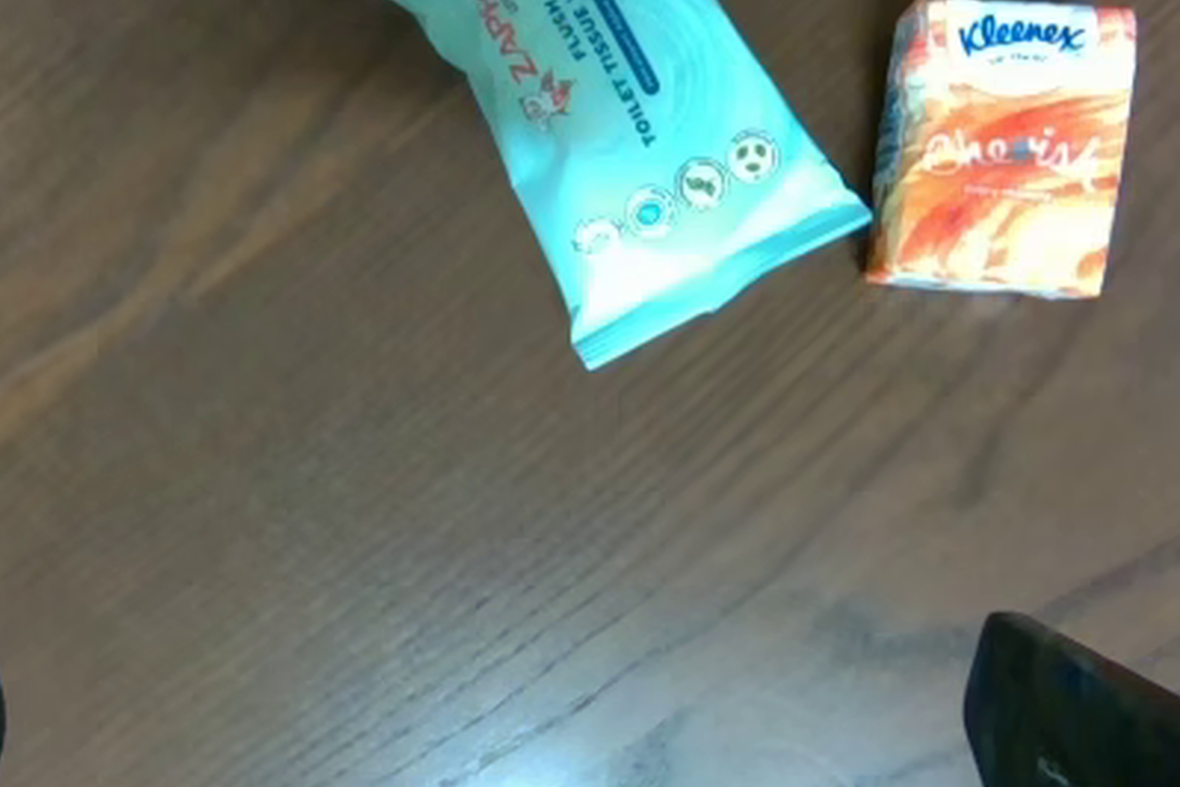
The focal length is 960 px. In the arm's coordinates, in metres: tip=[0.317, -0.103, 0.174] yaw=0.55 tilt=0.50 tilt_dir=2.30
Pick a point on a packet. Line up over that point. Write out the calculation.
Packet: at (1012, 69)
Where the gripper would land: (531, 518)
Error right in the image ≈ 0.122 m
Error up in the image ≈ 0.116 m
Image right, in the arm's axes = (cos(yaw), sin(yaw)) = (cos(0.55), sin(0.55)) = (0.853, 0.523)
Image up, in the arm's axes = (-sin(yaw), cos(yaw)) = (-0.523, 0.853)
Move = error right × image right + error up × image up = 0.122 × (0.853, 0.523) + 0.116 × (-0.523, 0.853) = (0.043, 0.163) m
Goal = tip + move = (0.317, -0.103) + (0.043, 0.163) = (0.360, 0.060) m
Distance to move = √(0.043² + 0.163²) = 0.169 m
Lined up already (within 0.02 m)? 0.169 ≥ 0.02, so no
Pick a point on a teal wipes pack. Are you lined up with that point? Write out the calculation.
Teal wipes pack: at (684, 193)
Where the gripper would land: (531, 518)
Error right in the image ≈ 0.042 m
Error up in the image ≈ 0.087 m
Image right, in the arm's axes = (cos(yaw), sin(yaw)) = (cos(0.55), sin(0.55)) = (0.853, 0.523)
Image up, in the arm's axes = (-sin(yaw), cos(yaw)) = (-0.523, 0.853)
Move = error right × image right + error up × image up = 0.042 × (0.853, 0.523) + 0.087 × (-0.523, 0.853) = (-0.010, 0.096) m
Goal = tip + move = (0.317, -0.103) + (-0.010, 0.096) = (0.307, -0.007) m
Distance to move = √((-0.010)² + 0.096²) = 0.097 m
Lined up (within 0.02 m)? 0.097 ≥ 0.02, so no
